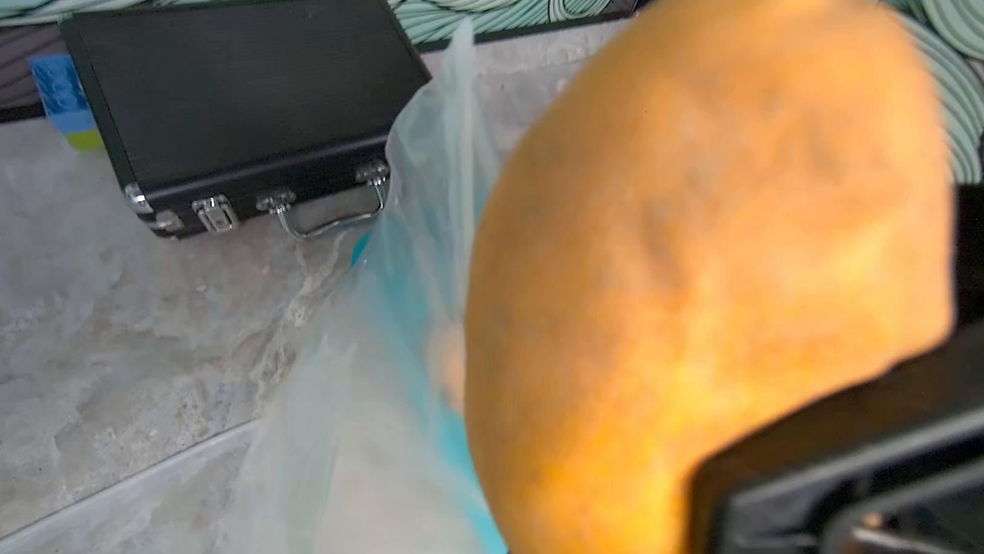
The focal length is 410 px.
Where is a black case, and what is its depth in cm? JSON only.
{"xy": [249, 100], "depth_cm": 38.8}
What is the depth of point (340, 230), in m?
0.433
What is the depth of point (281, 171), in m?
0.384
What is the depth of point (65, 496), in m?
0.308
